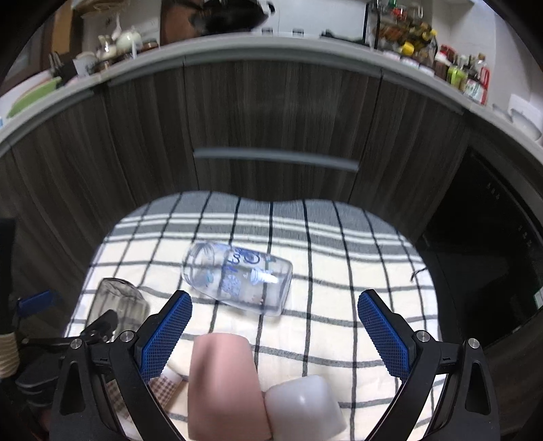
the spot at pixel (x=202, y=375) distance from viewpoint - 13.9 cm
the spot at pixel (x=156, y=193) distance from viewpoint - 81.1 cm
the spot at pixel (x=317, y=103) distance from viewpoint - 51.8 cm
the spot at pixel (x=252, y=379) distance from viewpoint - 14.9 cm
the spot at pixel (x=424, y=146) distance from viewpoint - 54.3 cm
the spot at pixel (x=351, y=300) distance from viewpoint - 26.0 cm
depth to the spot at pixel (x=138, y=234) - 31.8 cm
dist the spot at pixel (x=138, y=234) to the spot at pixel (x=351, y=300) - 36.3 cm
